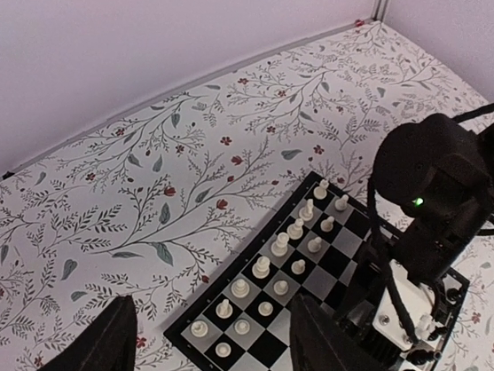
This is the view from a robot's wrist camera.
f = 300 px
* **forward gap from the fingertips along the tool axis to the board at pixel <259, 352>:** 0.093 m
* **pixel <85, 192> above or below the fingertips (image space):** Above
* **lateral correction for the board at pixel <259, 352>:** Right
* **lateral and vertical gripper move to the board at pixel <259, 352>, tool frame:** 0.048 m to the right; 0.210 m down
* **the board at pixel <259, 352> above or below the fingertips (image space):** Below
